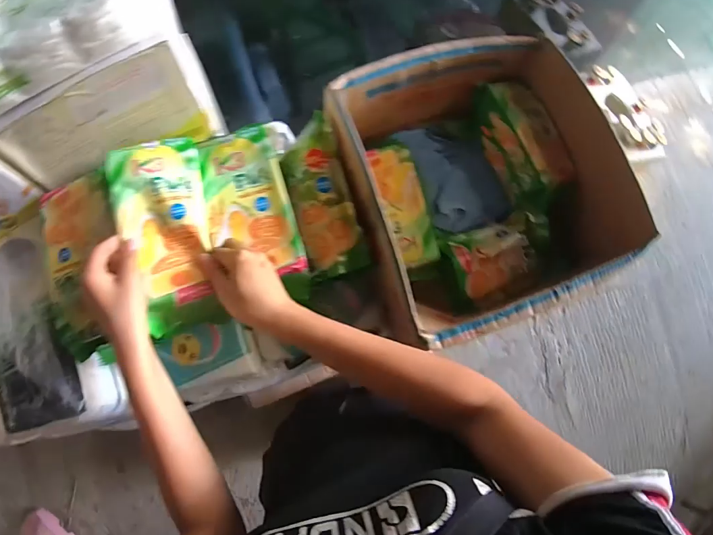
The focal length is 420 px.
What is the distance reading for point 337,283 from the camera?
2.080 ft

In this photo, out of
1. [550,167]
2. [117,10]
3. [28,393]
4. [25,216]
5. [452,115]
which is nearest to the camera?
[117,10]

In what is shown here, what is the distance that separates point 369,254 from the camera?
560 mm

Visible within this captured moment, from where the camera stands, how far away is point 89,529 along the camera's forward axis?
1105mm

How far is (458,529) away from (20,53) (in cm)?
52.0

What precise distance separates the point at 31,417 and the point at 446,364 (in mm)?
534

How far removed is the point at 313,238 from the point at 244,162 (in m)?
0.137

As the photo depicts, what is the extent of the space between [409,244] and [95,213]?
1.569 ft

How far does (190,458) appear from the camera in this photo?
0.339 metres

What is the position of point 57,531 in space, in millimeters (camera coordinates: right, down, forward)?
(-1104, 1033, 1039)

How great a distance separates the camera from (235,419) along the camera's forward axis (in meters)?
1.216

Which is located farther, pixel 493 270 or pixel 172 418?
pixel 493 270

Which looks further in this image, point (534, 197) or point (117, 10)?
point (534, 197)

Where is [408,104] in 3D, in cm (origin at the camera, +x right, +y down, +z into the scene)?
(9.6, -27.8, 67.5)

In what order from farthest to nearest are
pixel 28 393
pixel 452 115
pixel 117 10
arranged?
pixel 452 115, pixel 28 393, pixel 117 10

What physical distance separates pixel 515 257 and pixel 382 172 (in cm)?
27.7

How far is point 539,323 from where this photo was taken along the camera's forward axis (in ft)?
4.702

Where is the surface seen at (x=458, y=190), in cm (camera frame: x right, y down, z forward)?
(19.1, -14.0, 74.6)

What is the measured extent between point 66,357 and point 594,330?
166.8 centimetres

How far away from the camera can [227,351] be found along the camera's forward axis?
561 mm

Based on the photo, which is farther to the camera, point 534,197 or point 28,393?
point 534,197

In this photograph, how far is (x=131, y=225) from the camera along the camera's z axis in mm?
396

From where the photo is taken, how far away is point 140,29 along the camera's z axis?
1.134ft
